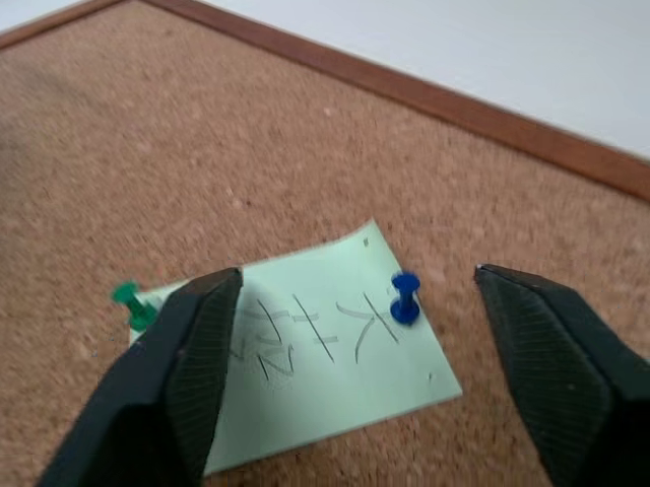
### Is the spot at pixel (339, 182) less than 20 centimetres from the camera?
yes

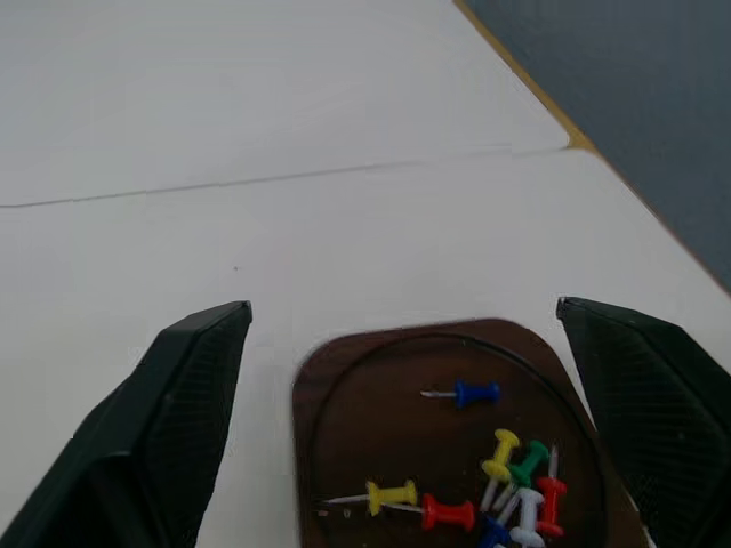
### Is the spot at pixel (198, 353) less than 12 centimetres from the camera?
yes

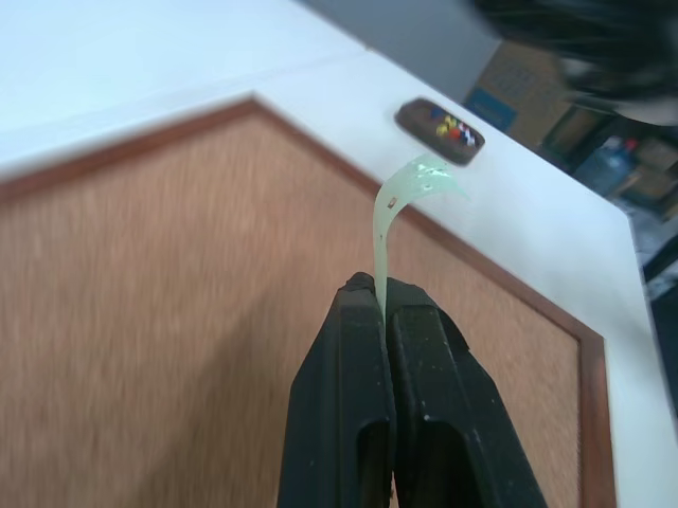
### Is the spot at pixel (209, 270) less than 33 centimetres from the camera?
yes

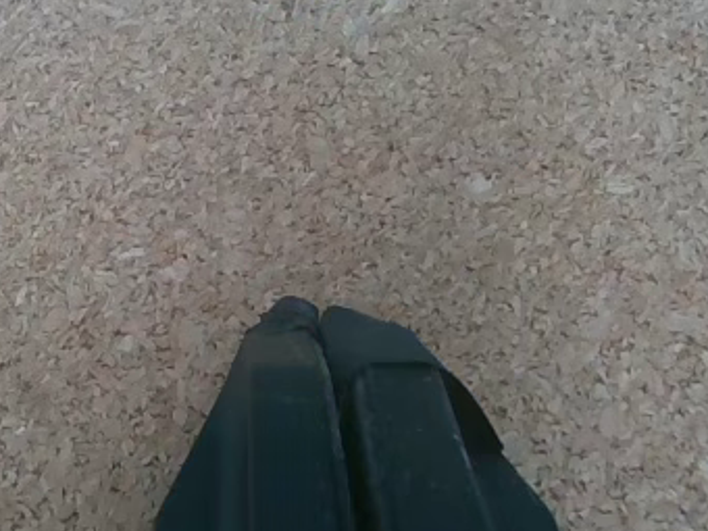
### Is the spot at pixel (302, 413) less than 3 centimetres from the camera?
no

